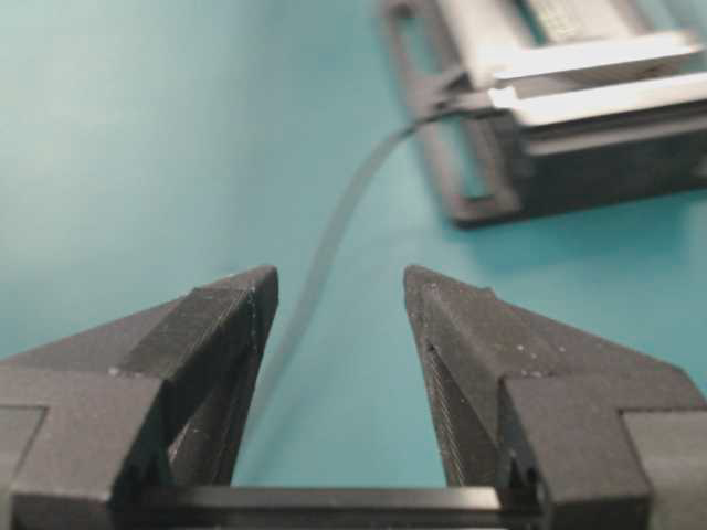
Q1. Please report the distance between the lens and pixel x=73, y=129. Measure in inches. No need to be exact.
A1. 15 inches

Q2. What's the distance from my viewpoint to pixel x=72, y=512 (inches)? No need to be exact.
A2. 3 inches

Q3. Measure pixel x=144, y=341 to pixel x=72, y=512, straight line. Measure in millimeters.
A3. 33 millimeters

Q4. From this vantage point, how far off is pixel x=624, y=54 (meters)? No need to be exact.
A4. 0.35 meters

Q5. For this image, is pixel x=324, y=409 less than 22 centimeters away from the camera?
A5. no

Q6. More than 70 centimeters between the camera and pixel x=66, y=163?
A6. no

